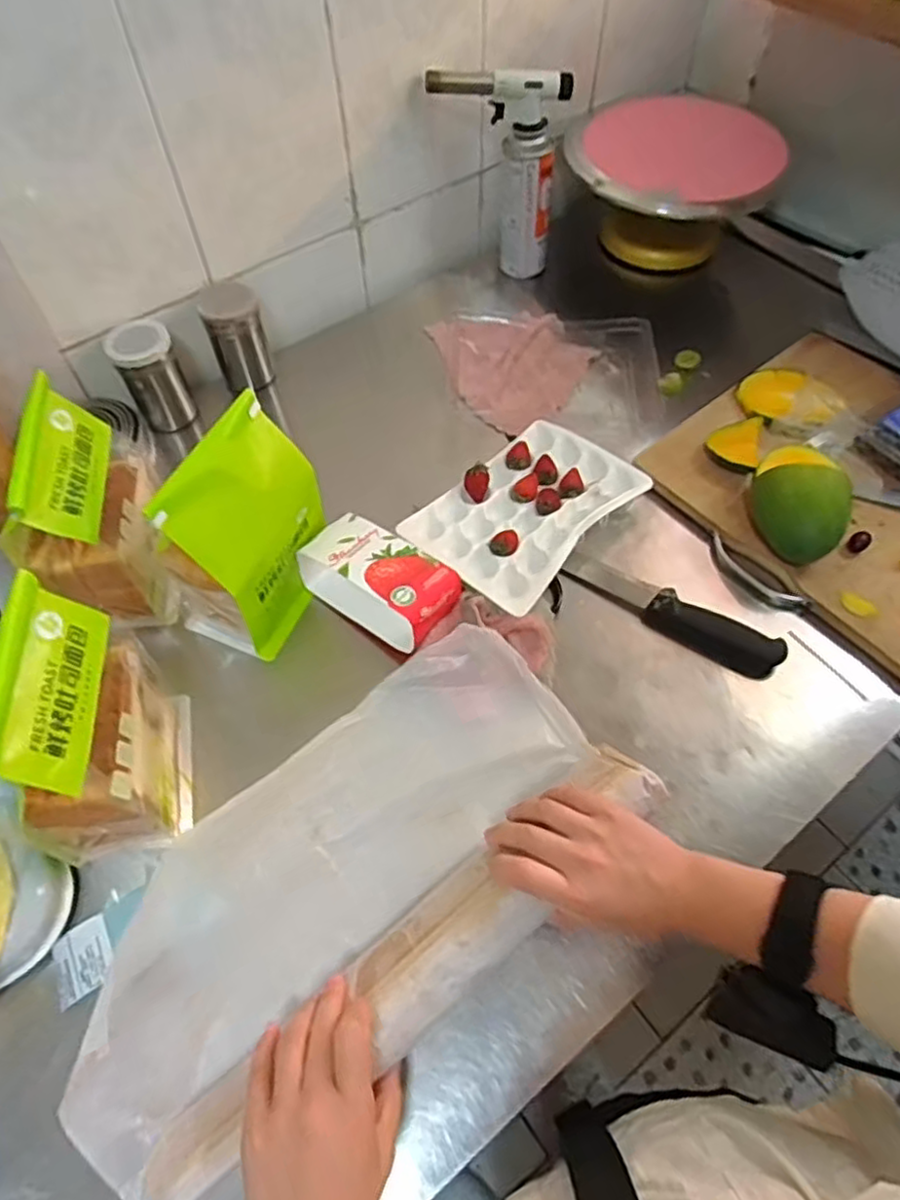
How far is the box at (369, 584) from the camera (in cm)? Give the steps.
Opposite edges: (314, 537), (441, 621)
Real size ≈ 14.2 cm
Apparent size = √((441 − 314)² + (621 − 537)²) = 152 px
Focal length ≈ 680 px
Depth = focal length × real size ÷ apparent size = 680 × 14.2 ÷ 152 = 63.5 cm
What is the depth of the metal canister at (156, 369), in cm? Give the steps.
Opposite edges: (126, 322), (186, 428)
Real size ≈ 14.0 cm
Apparent size = √((186 − 126)² + (428 − 322)²) = 122 px
Depth = focal length × real size ÷ apparent size = 680 × 14.0 ÷ 122 = 78.0 cm
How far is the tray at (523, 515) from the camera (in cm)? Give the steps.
Opposite edges: (596, 444), (461, 580)
Real size ≈ 19.8 cm
Apparent size = √((596 − 461)² + (580 − 444)²) = 192 px
Depth = focal length × real size ÷ apparent size = 680 × 19.8 ÷ 192 = 70.1 cm
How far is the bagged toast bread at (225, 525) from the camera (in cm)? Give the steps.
Opposite edges: (316, 473), (184, 625)
Real size ≈ 18.0 cm
Apparent size = √((316 − 184)² + (625 − 473)²) = 201 px
Depth = focal length × real size ÷ apparent size = 680 × 18.0 ÷ 201 = 60.9 cm
